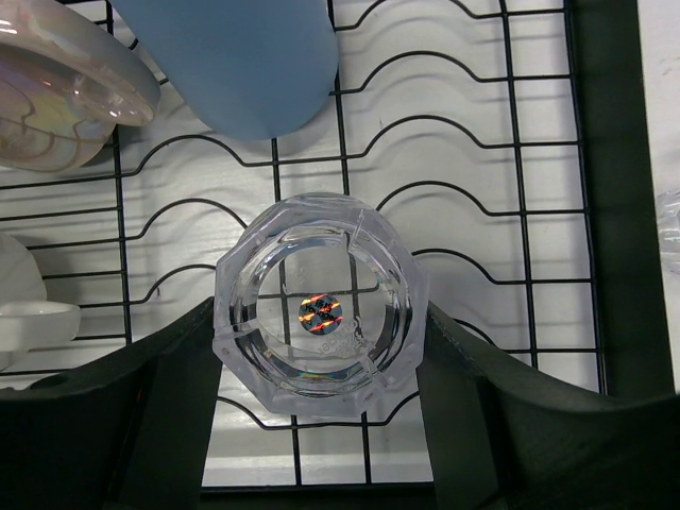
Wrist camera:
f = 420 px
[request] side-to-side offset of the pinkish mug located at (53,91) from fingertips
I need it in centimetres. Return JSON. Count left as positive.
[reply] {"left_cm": 12.2}
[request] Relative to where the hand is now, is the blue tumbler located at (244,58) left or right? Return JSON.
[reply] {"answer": "left"}
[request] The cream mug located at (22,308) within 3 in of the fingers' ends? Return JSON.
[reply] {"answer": false}
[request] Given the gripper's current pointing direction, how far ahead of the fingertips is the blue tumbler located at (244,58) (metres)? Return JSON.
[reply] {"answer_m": 0.074}
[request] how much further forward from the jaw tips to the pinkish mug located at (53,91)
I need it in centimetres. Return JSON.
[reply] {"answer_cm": 9.1}
